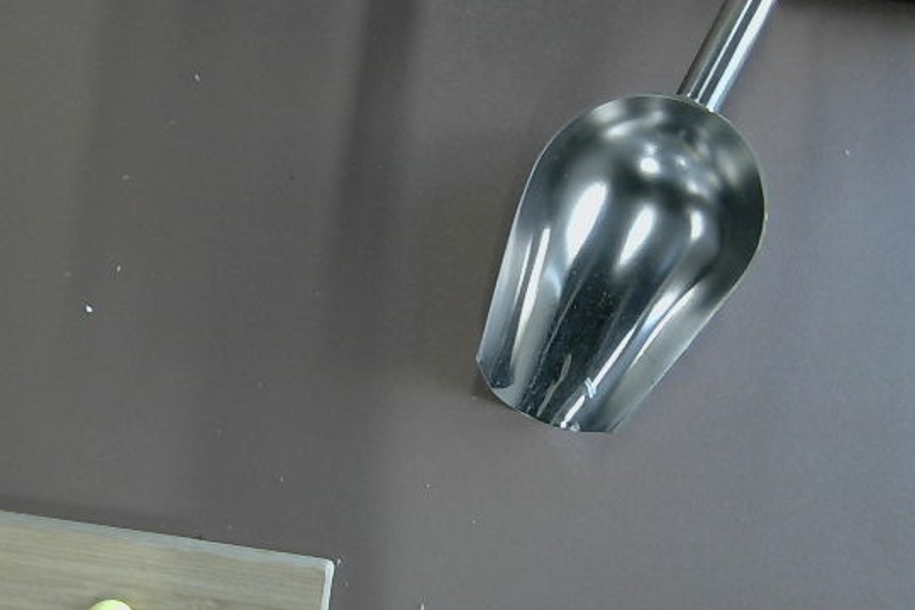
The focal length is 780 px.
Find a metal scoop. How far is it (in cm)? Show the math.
Location: (637, 229)
Opposite edges: (570, 122), (764, 219)
Size in pixels = sqrt((764 - 570)^2 + (219 - 122)^2) = 217 px
True size: about 8.7 cm
Depth = focal length * true size / size in pixels = 780 * 8.7 / 217 = 31.3 cm
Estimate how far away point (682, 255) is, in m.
0.330
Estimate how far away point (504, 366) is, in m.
0.343
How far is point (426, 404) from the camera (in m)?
0.359
